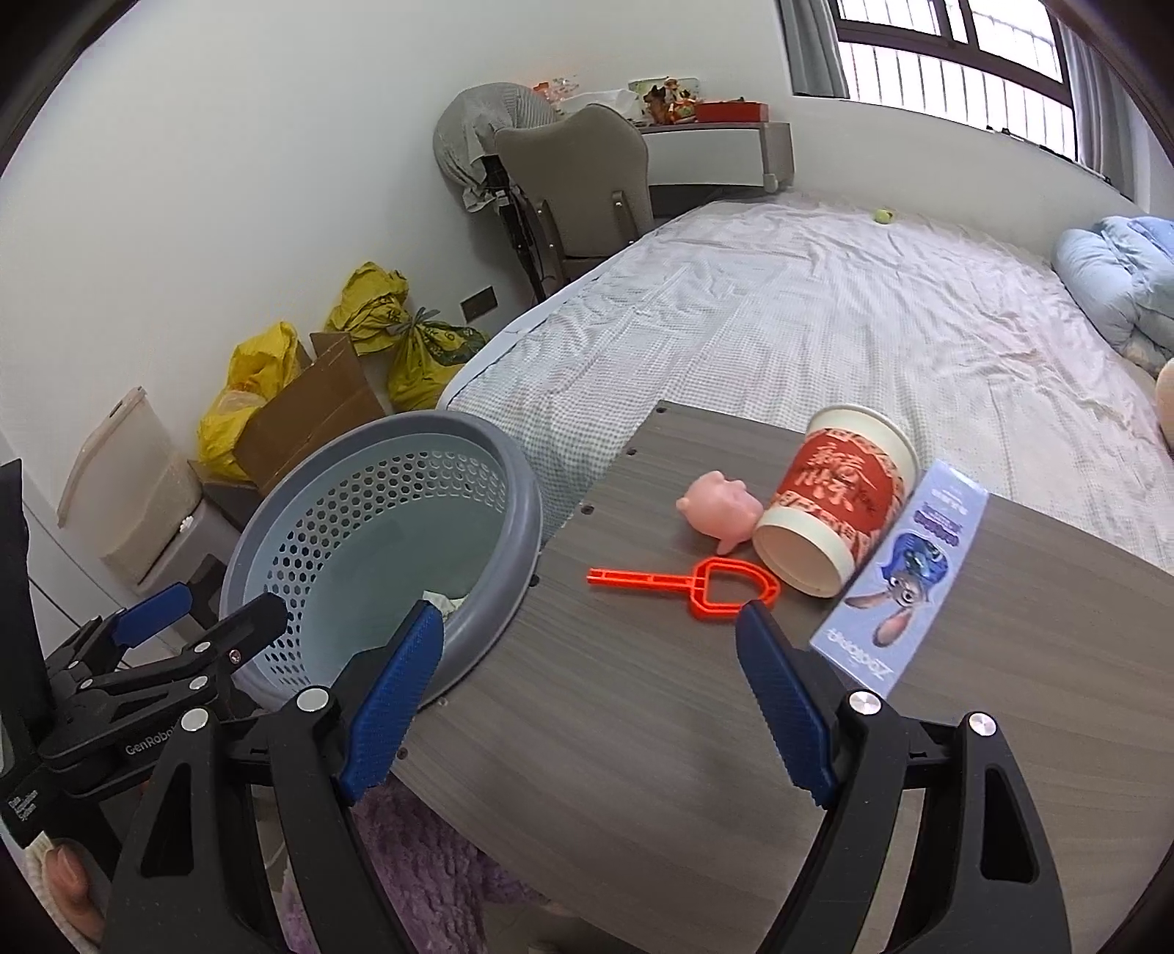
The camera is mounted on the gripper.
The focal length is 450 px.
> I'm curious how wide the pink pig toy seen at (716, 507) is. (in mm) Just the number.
43
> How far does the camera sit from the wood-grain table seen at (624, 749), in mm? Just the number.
184
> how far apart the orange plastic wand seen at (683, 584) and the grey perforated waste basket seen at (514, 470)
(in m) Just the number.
0.132
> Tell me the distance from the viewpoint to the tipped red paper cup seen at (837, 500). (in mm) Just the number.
182
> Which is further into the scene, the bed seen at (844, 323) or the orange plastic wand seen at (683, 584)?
bed
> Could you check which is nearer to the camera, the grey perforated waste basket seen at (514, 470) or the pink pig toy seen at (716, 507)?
pink pig toy
